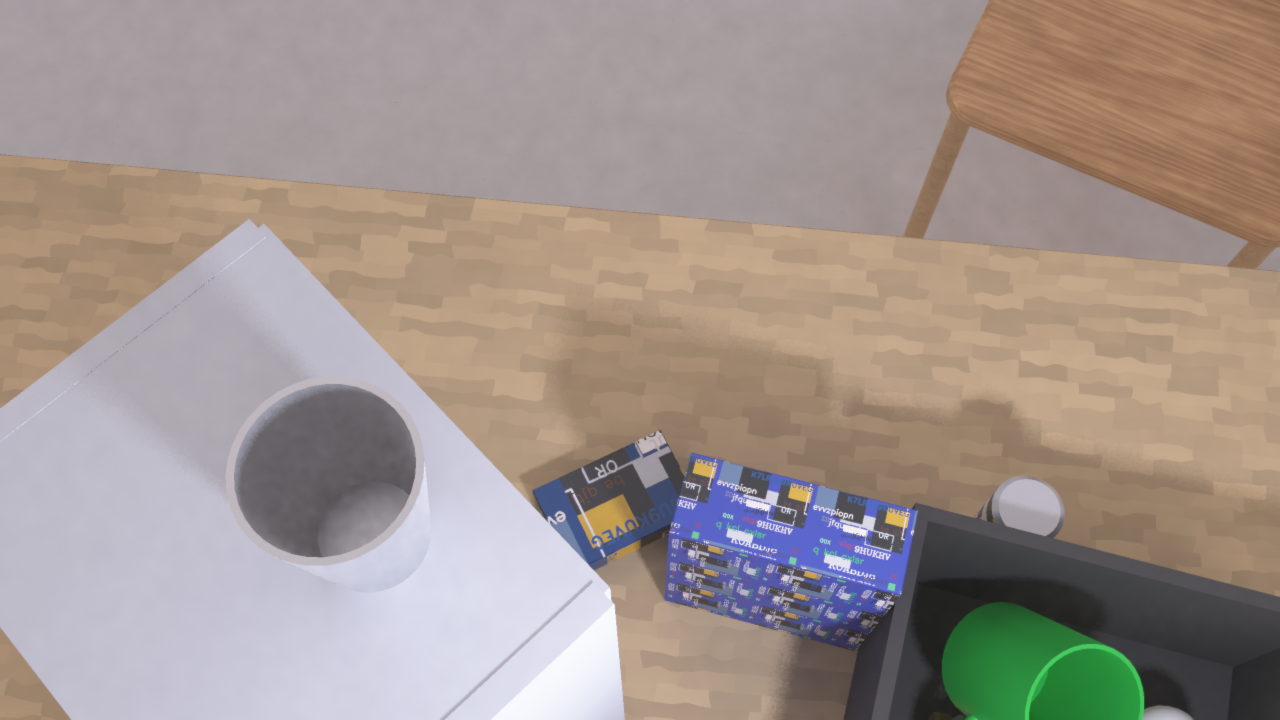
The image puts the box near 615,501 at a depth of one hundred ten centimetres.
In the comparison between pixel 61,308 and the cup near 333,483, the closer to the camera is the cup near 333,483.
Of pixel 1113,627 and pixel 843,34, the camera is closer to pixel 1113,627.
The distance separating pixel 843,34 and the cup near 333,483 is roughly one hundred seventy-nine centimetres.
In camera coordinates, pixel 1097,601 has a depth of one hundred one centimetres.
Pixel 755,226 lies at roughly one hundred twenty-two centimetres from the camera.
